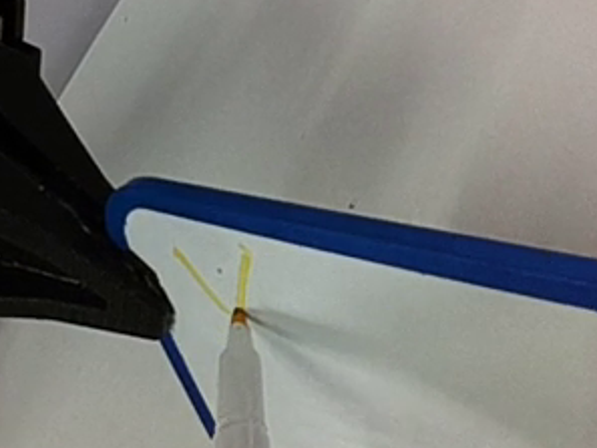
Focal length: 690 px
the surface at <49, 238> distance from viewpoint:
15.2 cm.
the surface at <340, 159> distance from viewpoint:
38.4 cm.
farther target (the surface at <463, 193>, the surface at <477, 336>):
The surface at <463, 193>.
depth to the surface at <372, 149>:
37.5 cm.
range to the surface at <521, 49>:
34.8 cm.
